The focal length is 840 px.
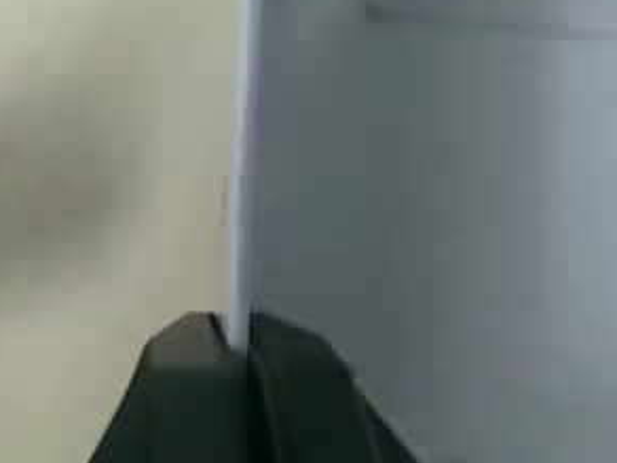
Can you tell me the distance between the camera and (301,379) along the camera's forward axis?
73 millimetres

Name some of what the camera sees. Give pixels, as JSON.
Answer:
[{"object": "lid", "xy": [544, 254]}]

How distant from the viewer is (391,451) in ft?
0.233

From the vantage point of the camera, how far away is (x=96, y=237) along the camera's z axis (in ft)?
0.962

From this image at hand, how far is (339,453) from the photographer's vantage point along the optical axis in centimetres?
6.9

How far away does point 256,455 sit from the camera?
2.87 inches
